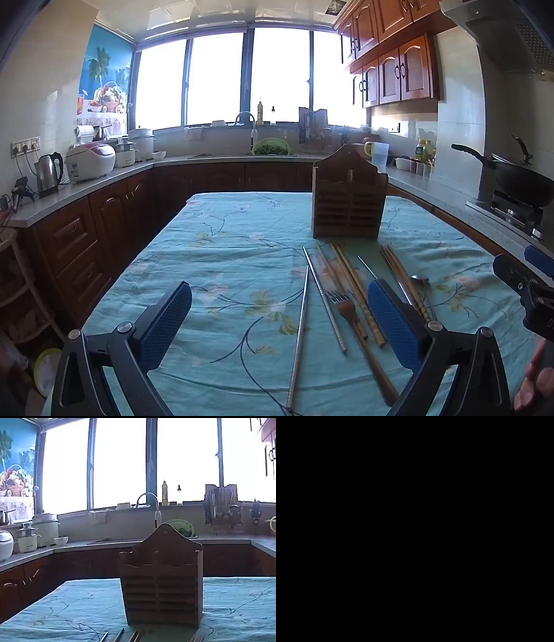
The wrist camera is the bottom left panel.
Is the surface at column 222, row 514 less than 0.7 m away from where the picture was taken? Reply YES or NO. NO
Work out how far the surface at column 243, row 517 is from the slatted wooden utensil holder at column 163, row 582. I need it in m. 1.55
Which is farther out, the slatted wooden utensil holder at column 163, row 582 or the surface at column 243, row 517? surface at column 243, row 517
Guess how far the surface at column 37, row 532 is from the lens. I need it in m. 1.96
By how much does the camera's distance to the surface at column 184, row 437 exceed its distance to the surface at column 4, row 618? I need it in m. 1.04
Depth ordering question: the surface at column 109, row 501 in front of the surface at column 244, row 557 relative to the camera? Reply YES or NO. NO
